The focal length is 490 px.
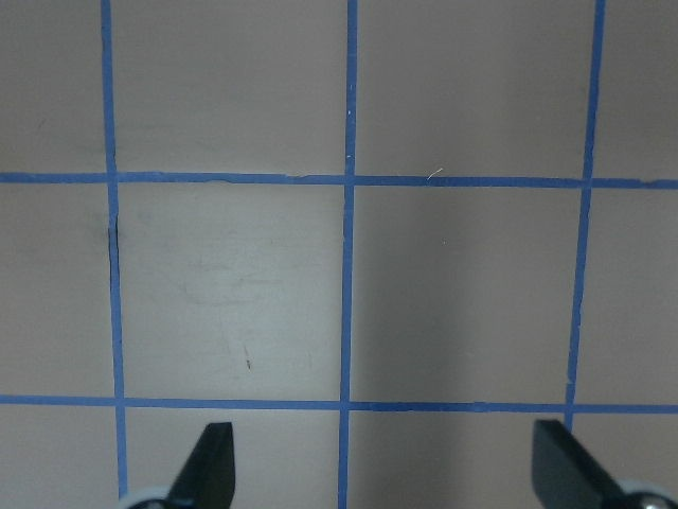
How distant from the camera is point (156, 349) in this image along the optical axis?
1.697 ft

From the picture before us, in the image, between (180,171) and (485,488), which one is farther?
(485,488)

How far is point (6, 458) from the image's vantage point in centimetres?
53.2

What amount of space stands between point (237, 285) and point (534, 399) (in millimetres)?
337

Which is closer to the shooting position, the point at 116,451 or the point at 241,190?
the point at 241,190

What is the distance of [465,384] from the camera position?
521mm

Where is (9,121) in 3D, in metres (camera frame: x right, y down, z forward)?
(-0.337, -0.133, 0.491)

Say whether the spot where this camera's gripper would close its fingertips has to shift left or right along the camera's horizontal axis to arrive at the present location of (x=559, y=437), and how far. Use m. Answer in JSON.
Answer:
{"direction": "right", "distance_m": 0.046}

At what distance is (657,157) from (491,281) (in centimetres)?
20.7

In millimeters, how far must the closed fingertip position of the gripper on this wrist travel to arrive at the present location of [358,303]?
351

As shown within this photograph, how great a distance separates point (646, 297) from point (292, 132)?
0.40 meters

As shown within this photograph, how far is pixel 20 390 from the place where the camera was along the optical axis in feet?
1.72

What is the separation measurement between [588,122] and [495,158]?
0.324 feet

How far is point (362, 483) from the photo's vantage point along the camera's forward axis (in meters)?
0.53

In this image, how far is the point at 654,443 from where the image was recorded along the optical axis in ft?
1.73

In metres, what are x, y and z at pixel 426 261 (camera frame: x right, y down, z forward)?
(0.085, 0.008, 0.506)

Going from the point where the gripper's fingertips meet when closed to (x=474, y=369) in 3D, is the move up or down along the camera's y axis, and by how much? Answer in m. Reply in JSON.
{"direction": "down", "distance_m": 0.064}

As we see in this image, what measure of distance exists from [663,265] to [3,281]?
27.02 inches

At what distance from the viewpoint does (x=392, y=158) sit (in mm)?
494

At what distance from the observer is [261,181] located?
497 mm

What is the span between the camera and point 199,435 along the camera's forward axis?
1.733 ft

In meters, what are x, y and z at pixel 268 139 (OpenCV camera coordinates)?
(-0.075, -0.115, 0.492)

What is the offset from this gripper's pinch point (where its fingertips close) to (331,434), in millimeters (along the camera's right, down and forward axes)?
(-25, 136, 367)

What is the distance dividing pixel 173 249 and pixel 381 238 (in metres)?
0.21

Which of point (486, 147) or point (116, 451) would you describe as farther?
point (116, 451)
